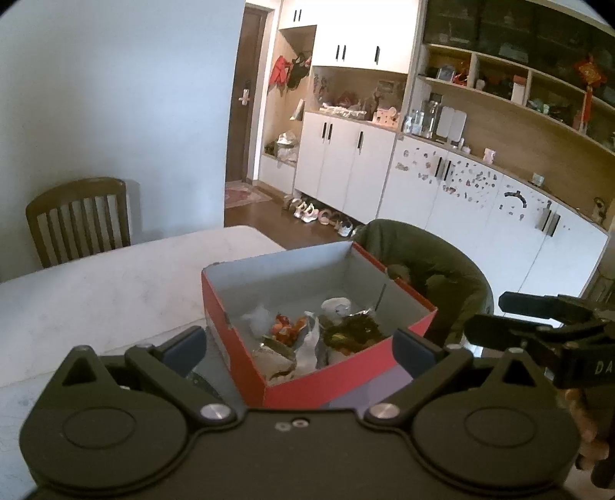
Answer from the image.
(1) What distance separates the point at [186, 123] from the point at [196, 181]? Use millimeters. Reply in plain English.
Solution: Roughly 296 millimetres in a straight line.
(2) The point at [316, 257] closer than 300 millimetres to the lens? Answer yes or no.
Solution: No.
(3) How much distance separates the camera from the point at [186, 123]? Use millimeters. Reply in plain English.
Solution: 1089 millimetres from the camera.
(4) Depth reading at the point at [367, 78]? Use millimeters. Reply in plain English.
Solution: The point at [367, 78] sits about 2136 millimetres away.
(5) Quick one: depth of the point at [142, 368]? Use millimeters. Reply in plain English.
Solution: Somewhere near 70 millimetres.
